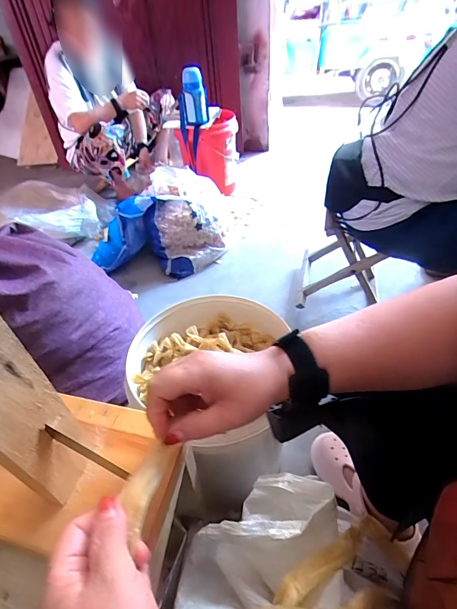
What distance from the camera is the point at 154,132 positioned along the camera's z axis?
1.957 meters

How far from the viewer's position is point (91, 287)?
0.876 m

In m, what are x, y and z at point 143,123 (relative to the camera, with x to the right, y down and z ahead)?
(-0.425, -0.900, 1.744)

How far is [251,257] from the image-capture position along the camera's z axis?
142.6 cm

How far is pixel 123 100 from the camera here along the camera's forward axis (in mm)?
1508

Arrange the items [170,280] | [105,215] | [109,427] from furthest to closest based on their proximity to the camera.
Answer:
[105,215] → [170,280] → [109,427]

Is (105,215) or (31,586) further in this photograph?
(105,215)

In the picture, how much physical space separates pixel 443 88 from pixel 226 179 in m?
1.276

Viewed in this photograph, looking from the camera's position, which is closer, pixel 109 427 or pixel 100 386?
pixel 109 427

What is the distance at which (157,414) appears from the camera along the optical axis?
11.11 inches

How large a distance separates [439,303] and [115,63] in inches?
74.12

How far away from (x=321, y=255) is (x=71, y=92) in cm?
123.9

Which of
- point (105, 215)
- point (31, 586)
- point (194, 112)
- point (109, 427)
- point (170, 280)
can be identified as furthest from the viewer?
point (105, 215)

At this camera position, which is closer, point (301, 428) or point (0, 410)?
point (0, 410)

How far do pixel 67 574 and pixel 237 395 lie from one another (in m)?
0.155

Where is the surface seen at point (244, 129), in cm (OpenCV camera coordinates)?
(10.0, -111.7, 223.4)

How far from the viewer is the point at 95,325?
0.860m

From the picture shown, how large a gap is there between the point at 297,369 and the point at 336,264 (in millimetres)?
951

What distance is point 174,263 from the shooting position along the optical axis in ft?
4.336

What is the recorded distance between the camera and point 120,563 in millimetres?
207

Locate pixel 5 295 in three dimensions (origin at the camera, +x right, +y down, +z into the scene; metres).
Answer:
(-0.447, -0.019, 0.703)

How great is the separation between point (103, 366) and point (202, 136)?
47.03 inches

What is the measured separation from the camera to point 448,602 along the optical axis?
24.0cm
